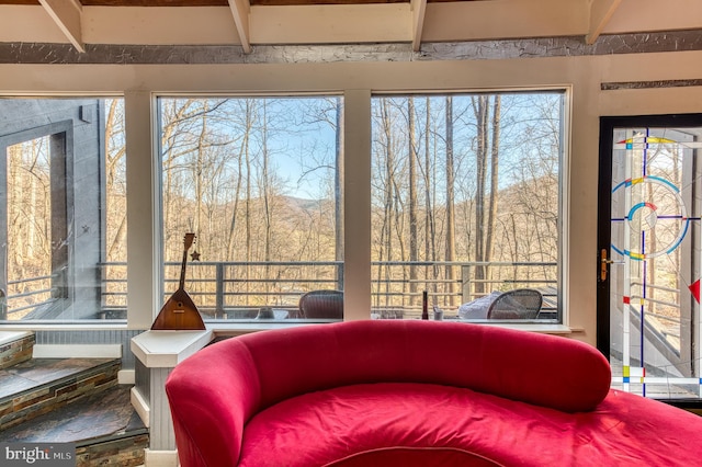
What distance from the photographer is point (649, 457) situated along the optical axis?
4.02 ft

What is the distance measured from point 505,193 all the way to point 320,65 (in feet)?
5.06

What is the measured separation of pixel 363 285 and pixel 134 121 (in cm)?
193

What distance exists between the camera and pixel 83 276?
7.70 ft

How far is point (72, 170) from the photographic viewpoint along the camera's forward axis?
7.68ft

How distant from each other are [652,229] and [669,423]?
4.24ft

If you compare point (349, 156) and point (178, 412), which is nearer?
point (178, 412)

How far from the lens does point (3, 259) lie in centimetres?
233

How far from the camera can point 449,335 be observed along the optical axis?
6.11ft

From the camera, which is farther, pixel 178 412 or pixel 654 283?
pixel 654 283

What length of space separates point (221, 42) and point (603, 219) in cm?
284

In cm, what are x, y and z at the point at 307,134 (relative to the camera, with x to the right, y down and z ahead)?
(-31, -71, 229)

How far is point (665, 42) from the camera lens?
208 centimetres

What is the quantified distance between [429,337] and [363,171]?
3.74 ft

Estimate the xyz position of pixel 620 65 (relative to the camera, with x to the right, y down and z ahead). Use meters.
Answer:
(1.76, -1.10, 2.10)

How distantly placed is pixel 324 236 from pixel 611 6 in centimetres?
225

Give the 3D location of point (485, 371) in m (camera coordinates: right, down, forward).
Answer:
(0.73, 0.75, 1.76)

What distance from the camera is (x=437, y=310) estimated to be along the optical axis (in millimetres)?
2328

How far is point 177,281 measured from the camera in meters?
2.33

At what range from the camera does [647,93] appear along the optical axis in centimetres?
208
